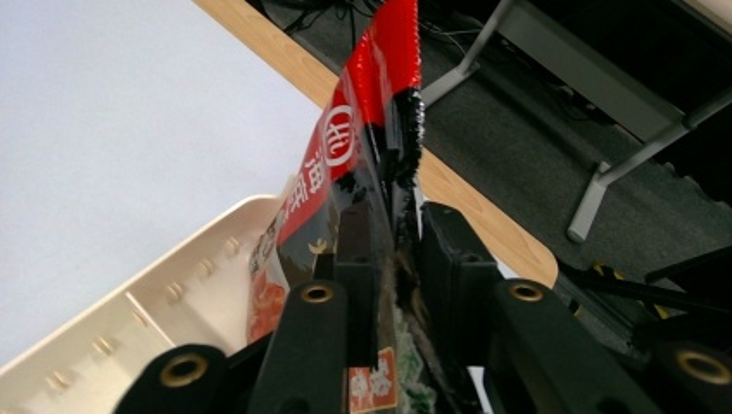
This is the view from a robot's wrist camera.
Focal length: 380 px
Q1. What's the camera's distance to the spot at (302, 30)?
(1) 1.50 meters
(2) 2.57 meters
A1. (1) 1.50 meters

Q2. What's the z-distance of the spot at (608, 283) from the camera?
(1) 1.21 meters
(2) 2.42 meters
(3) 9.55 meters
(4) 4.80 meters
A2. (1) 1.21 meters

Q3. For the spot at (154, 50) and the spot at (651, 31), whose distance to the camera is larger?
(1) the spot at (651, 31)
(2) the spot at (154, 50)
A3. (1) the spot at (651, 31)

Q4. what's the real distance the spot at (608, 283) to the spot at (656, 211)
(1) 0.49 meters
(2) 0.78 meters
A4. (2) 0.78 meters

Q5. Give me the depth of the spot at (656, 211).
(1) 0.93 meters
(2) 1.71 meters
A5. (2) 1.71 meters

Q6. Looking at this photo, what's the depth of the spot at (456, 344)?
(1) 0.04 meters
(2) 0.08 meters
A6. (2) 0.08 meters

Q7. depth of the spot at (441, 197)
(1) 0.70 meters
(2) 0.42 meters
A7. (2) 0.42 meters

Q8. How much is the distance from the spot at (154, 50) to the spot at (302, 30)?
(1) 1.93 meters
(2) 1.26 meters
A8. (2) 1.26 meters

